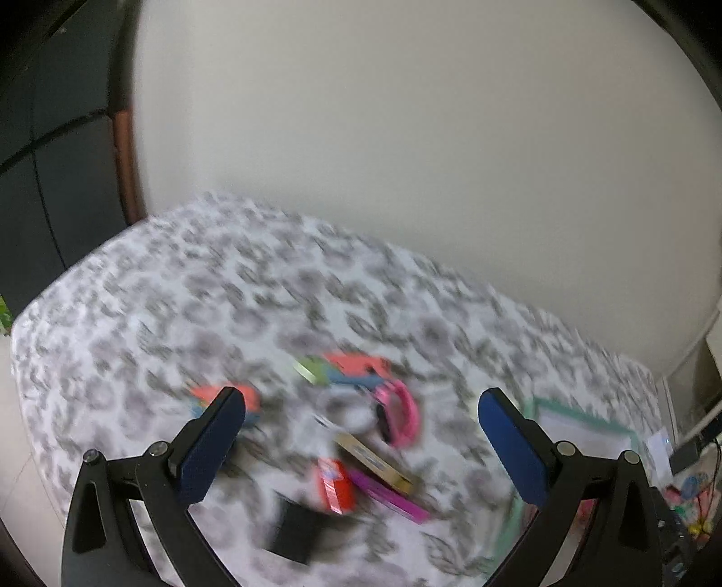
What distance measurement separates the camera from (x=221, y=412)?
0.289ft

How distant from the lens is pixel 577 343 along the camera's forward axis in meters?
0.399

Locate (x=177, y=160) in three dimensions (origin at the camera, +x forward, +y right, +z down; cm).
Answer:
(74.7, -67.0, -55.2)

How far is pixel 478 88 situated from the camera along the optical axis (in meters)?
0.320

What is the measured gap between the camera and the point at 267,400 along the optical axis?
277 millimetres

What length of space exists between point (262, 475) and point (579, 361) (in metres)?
0.502

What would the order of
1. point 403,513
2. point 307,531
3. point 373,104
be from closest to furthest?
1. point 307,531
2. point 403,513
3. point 373,104

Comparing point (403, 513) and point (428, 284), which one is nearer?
point (403, 513)

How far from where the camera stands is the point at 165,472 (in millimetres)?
54

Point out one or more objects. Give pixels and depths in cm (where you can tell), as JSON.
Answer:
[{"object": "pink plastic watch", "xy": [400, 413]}, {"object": "black box", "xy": [296, 531], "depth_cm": 16.5}, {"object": "red packet", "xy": [336, 486], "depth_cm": 20.6}]

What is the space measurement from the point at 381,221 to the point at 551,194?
1.123 ft

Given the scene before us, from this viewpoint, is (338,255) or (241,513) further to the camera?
(338,255)

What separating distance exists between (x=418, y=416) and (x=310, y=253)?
33.2 cm

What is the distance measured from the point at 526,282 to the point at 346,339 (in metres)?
0.366

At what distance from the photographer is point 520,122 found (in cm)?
32.1

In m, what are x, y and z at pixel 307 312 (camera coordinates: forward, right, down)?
(0.381, -0.072, 0.002)

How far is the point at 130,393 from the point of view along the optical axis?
0.240 m

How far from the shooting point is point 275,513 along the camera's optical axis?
0.629 feet
